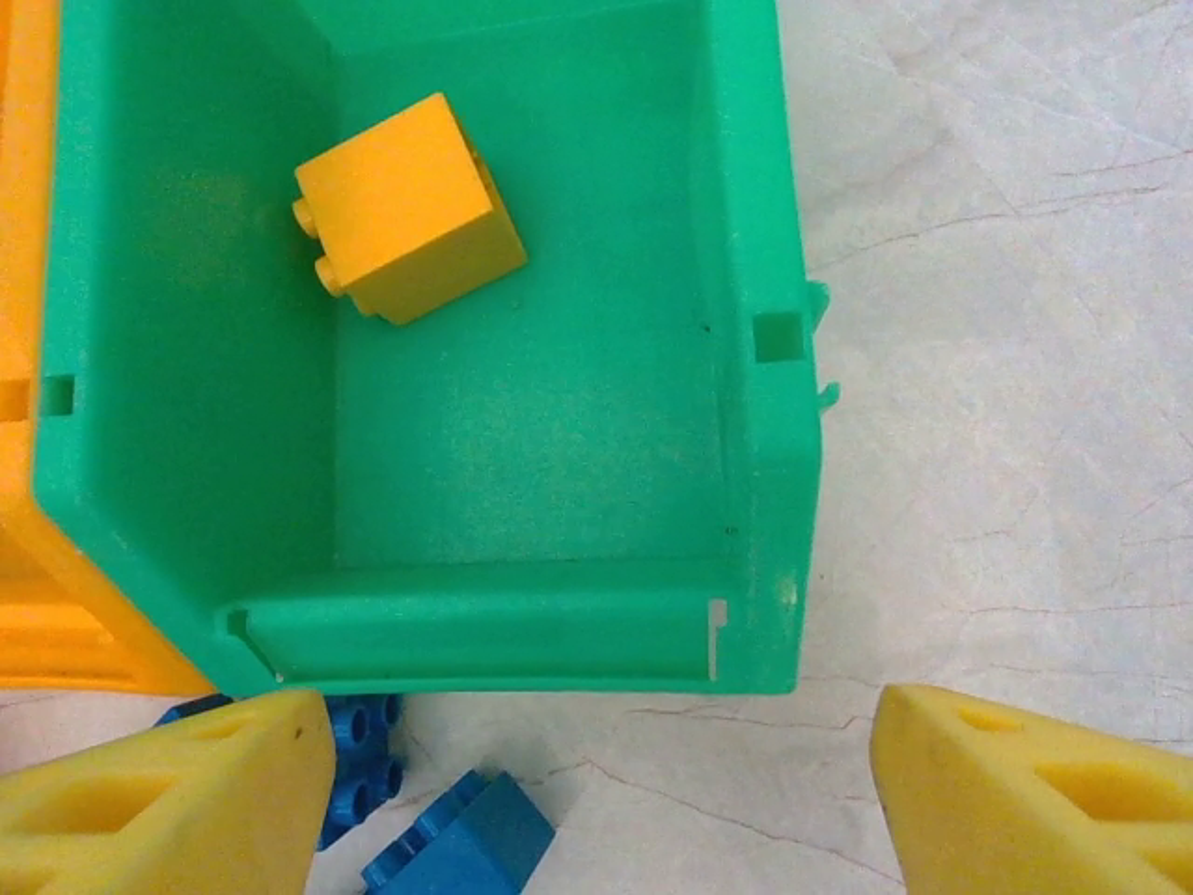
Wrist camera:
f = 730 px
shallower of the green bin and the yellow brick ... green bin
true width of the yellow brick (cm) ... 4.3
camera range to the blue bricks (cm) ... 14.5
